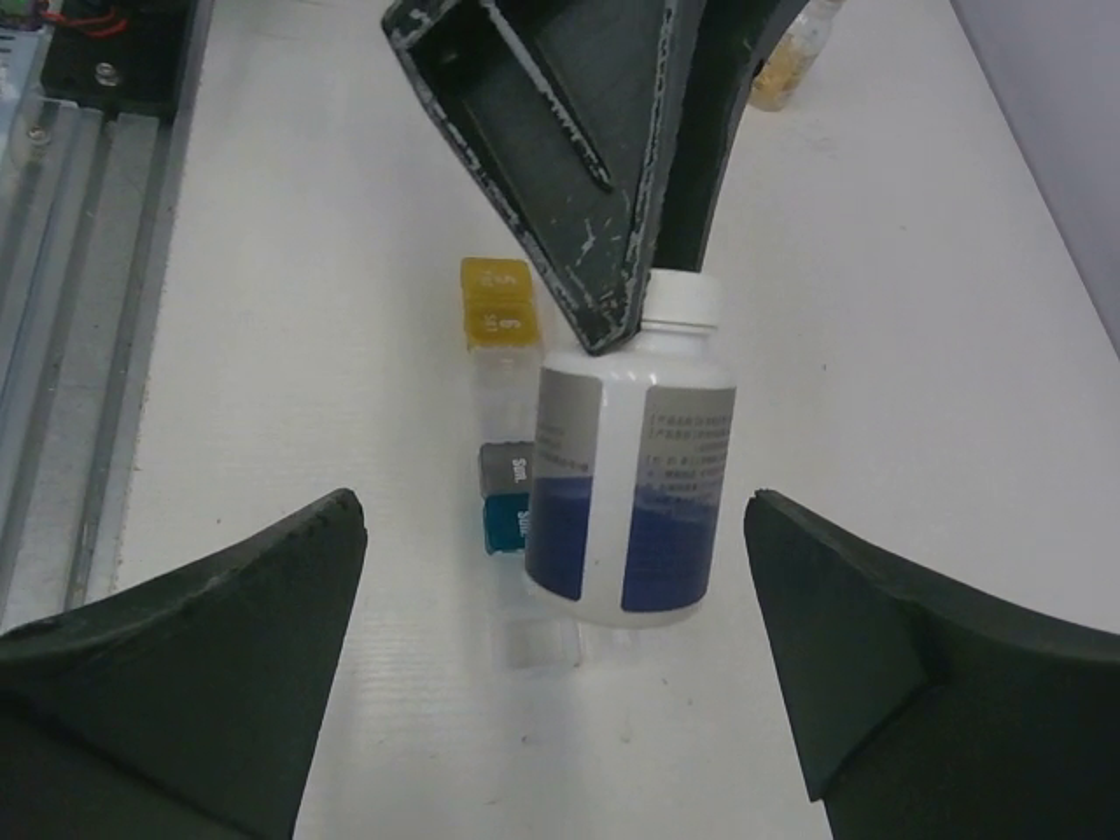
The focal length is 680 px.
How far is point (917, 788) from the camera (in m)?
0.08
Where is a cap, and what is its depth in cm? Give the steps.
Pixel: (683, 298)
Endpoints: (680, 325), (684, 271)
Apparent size = sqrt((684 - 680)**2 + (325 - 271)**2) = 54 px
True size ~ 1.2 cm
Distance = focal length * true size / apparent size = 680 * 1.2 / 54 = 15.1 cm
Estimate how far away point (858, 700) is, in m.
0.10
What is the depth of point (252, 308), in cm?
37.4
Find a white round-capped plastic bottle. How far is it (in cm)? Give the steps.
Pixel: (636, 419)
Endpoints: (616, 624), (646, 293)
Apparent size = sqrt((646 - 616)**2 + (624 - 293)**2) = 332 px
True size ~ 8.0 cm
Distance = focal length * true size / apparent size = 680 * 8.0 / 332 = 16.4 cm
